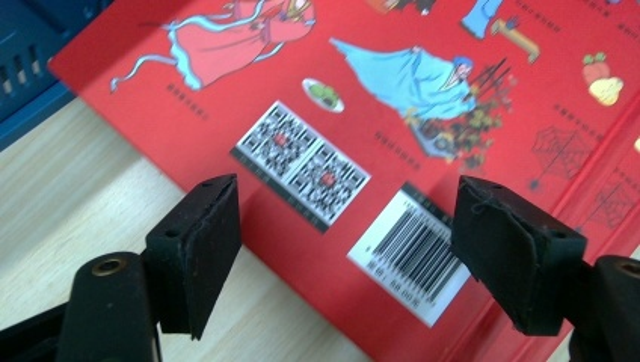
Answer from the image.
camera proximity the spot at (68, 225) vs the barcode at (411, 252):
barcode at (411, 252)
camera proximity the spot at (116, 134) vs the spot at (441, 113):
spot at (441, 113)
camera range to the spot at (248, 234) (m):
0.10
distance between the spot at (248, 234) and the barcode at (411, 252) (m):
0.05
the spot at (411, 35) observed depth (m):
0.12
range to the spot at (338, 118) (m):
0.11
dist the spot at (441, 113) to the spot at (379, 198) (m):
0.04
